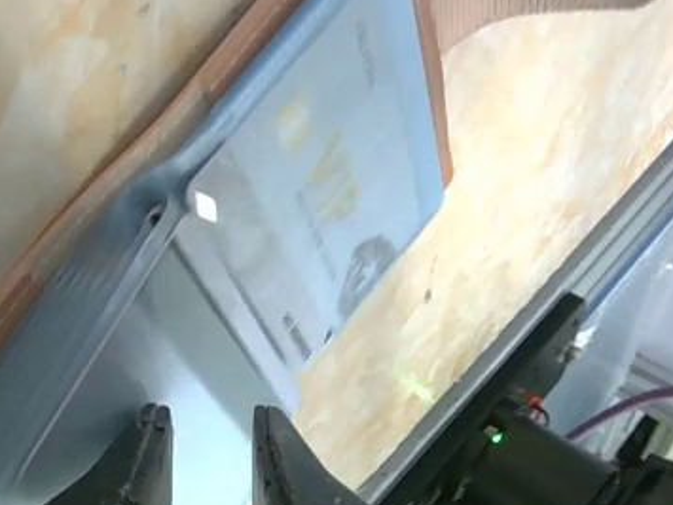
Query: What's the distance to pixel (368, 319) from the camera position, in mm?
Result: 260 mm
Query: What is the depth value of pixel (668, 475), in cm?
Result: 37.5 cm
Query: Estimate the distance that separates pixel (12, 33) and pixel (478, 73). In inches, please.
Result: 6.2 in
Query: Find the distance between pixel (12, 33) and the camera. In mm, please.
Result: 111 mm
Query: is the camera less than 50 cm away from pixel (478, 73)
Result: yes
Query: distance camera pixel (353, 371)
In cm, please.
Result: 26.9 cm
